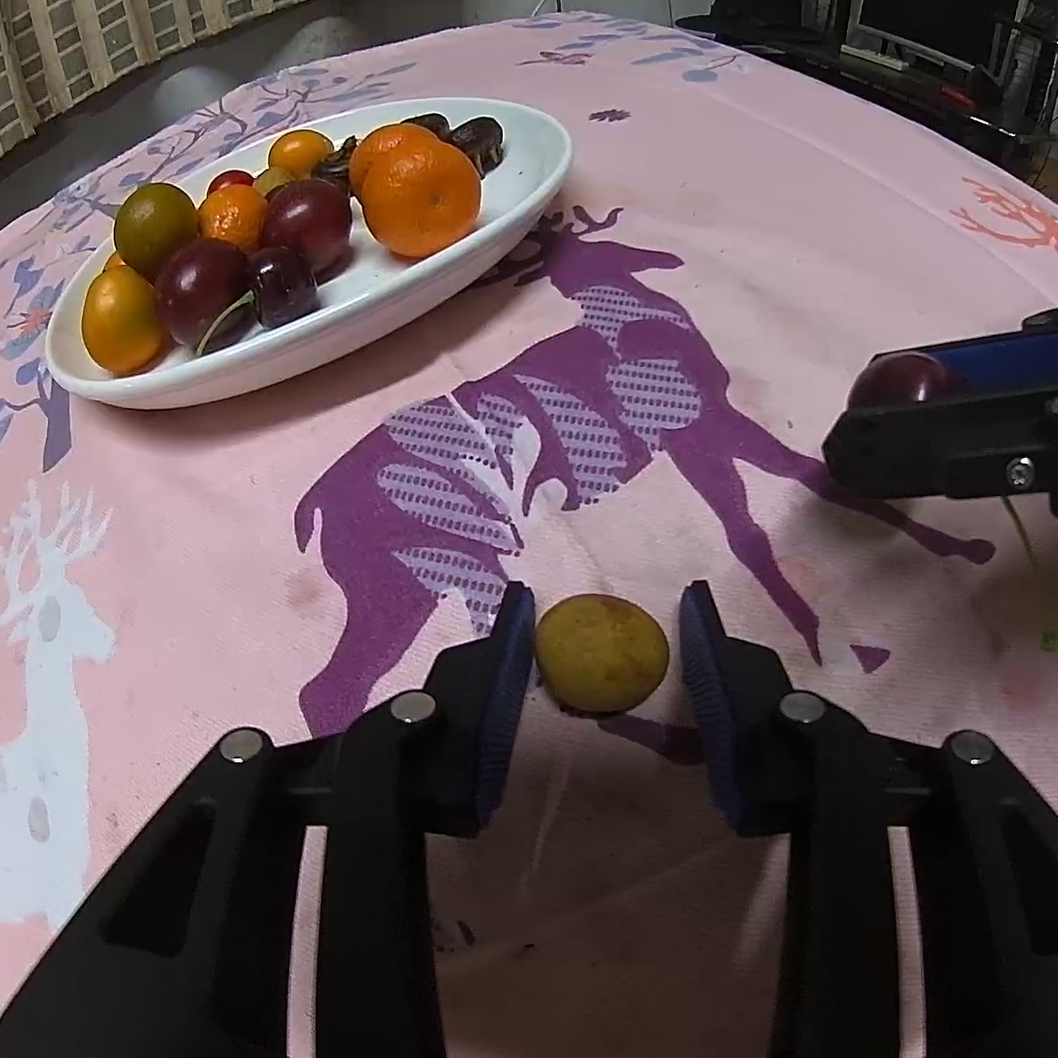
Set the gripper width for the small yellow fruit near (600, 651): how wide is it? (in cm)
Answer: 2.5 centimetres
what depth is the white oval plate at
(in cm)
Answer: It's roughly 14.1 centimetres from the lens.
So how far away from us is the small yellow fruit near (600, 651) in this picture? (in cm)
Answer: Roughly 10.1 centimetres from the viewpoint.
